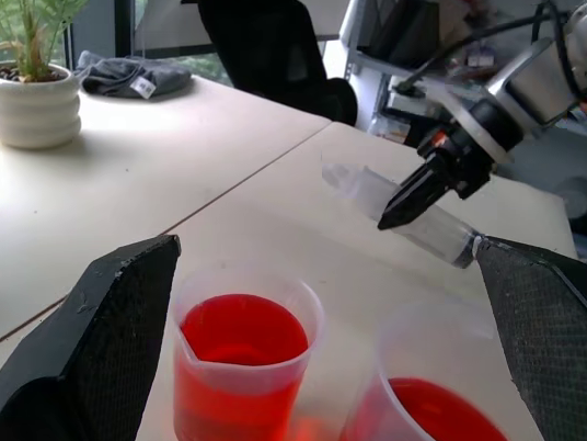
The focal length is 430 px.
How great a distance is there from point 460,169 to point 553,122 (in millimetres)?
74

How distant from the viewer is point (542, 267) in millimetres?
77

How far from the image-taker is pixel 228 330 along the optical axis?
23.5cm

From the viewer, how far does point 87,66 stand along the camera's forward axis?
66.2cm

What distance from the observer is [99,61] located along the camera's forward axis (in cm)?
66.6

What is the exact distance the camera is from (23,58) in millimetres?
443

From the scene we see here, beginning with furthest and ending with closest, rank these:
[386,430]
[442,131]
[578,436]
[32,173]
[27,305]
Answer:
[32,173] → [442,131] → [27,305] → [386,430] → [578,436]

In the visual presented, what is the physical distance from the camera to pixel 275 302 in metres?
0.25

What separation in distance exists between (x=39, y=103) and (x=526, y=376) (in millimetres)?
500

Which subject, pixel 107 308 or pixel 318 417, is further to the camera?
pixel 318 417

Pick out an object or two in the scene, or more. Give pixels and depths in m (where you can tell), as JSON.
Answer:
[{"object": "black chair", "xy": [266, 18]}, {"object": "smaller cup", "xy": [243, 375], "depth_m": 0.187}]

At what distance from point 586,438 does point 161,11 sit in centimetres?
120.3

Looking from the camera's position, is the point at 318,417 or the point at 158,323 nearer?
the point at 158,323

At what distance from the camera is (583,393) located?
6.6 centimetres

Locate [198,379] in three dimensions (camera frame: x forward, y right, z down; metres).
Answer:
(0.194, -0.043, 0.072)

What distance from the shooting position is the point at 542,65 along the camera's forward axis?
1.015 ft

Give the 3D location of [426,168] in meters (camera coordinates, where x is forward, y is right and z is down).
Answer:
(0.345, 0.106, -0.041)

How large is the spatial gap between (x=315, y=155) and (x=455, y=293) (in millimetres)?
299
